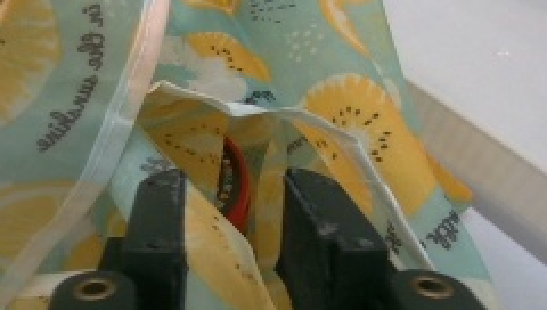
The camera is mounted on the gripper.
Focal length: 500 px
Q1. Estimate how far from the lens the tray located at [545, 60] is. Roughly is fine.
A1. 34 cm

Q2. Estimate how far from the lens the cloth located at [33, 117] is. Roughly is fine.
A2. 12 cm

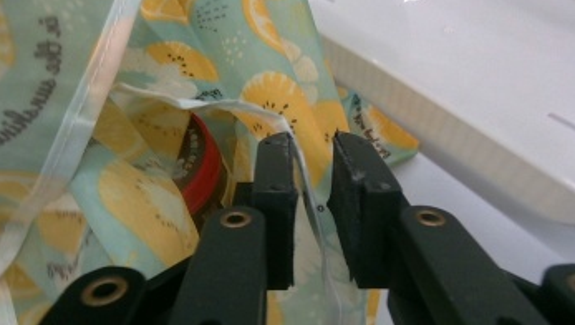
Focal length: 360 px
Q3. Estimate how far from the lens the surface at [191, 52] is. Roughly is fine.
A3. 16 cm

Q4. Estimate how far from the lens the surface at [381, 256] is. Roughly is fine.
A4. 8 cm

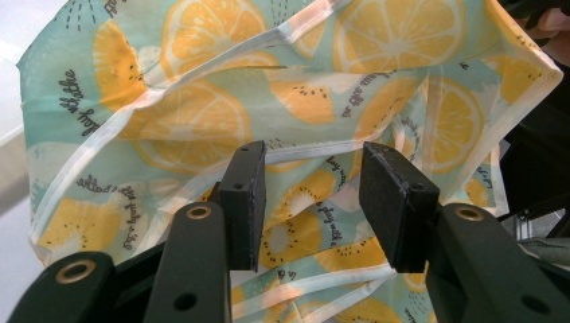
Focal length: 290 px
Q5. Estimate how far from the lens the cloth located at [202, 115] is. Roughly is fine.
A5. 13 cm

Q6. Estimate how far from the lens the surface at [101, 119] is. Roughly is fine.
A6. 10 cm

